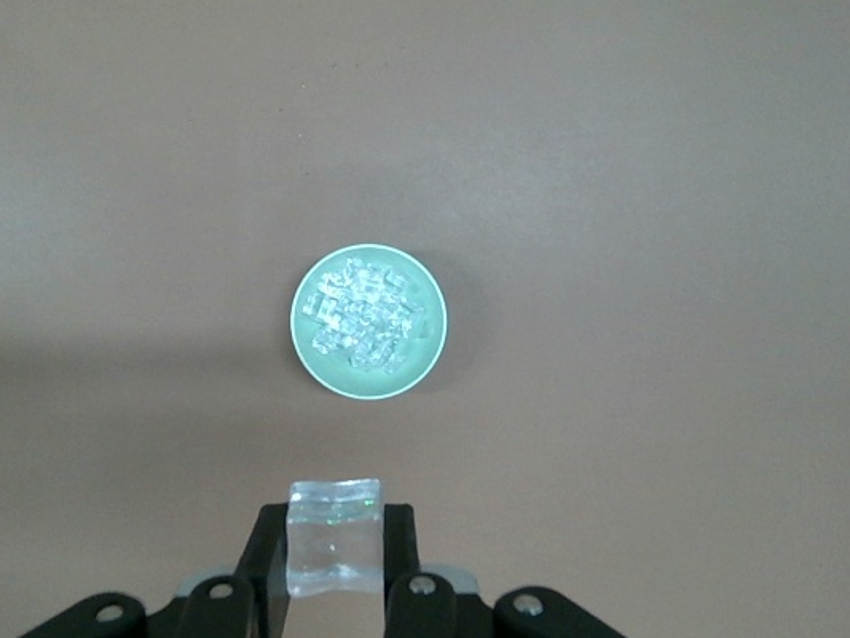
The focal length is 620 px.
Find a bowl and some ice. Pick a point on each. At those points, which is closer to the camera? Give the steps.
Bowl: at (332, 370), depth ≈ 56.1 cm
Ice: at (335, 517), depth ≈ 15.1 cm
Depths: 15.1 < 56.1
Answer: ice
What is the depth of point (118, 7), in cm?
56.4
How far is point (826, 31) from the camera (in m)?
0.549
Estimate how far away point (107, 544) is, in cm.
61.4
